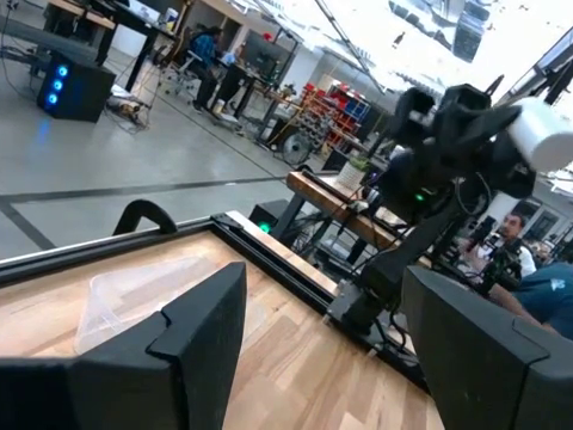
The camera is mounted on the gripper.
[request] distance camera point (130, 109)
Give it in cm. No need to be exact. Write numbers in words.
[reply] Four hundred twenty-three centimetres.
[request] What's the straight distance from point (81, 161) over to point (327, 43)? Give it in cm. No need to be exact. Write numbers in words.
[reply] Three hundred sixty-eight centimetres.
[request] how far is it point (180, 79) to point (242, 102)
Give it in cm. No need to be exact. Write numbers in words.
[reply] Ninety-four centimetres.
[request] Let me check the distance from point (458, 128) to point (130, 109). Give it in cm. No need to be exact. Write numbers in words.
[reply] Four hundred thirty-eight centimetres.
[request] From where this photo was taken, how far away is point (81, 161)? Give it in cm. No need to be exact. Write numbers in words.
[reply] Two hundred ninety-three centimetres.
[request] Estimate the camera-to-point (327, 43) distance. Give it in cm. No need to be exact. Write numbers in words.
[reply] Five hundred twenty-five centimetres.
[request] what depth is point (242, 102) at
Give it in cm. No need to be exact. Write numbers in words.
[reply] Five hundred forty-two centimetres.
